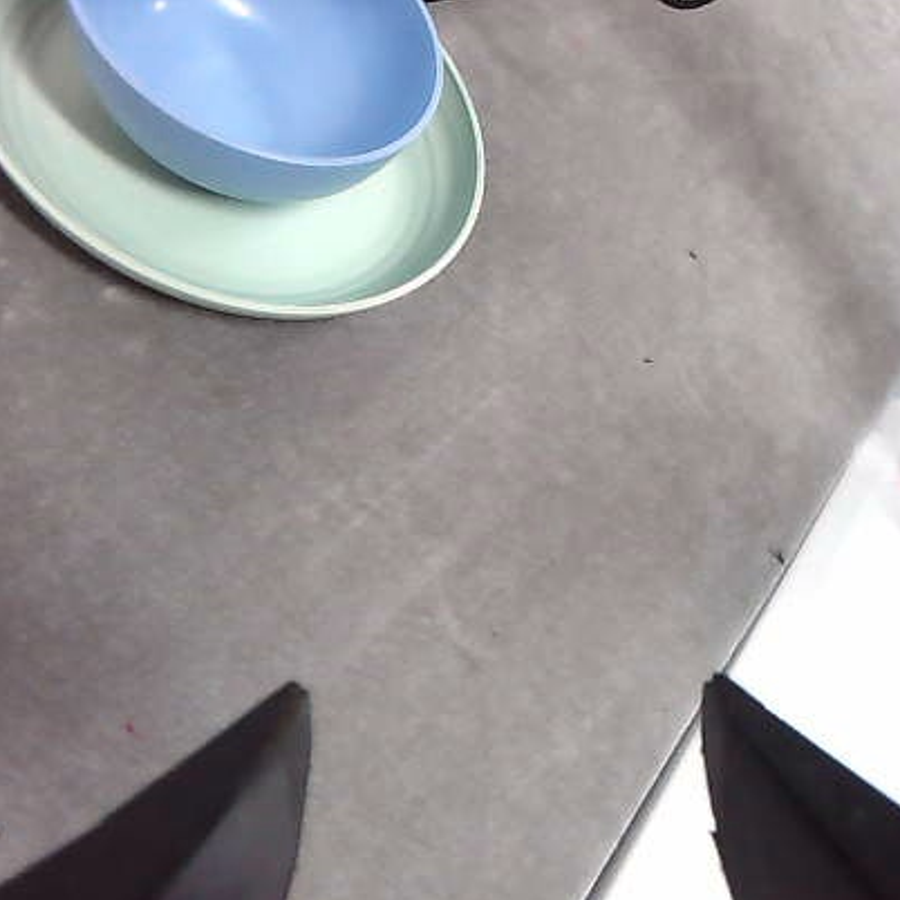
How much should the hand move up or down, in its own frame, to line up with the plate at 294,240? Tell me briefly. -> Shift 1.4 centimeters up to line up.
Give me the range from the camera to the bowl at 249,50. Tell me briefly. -> Around 42.1 centimeters.
With depth held fixed, what translation aligns the gripper with the bowl at 249,50? Tell me briefly. -> I'd say 10.8 centimeters to the left and 8.4 centimeters up.
In this picture, the plate at 294,240 is left of the gripper or right? Tell me briefly. -> I'd say left.
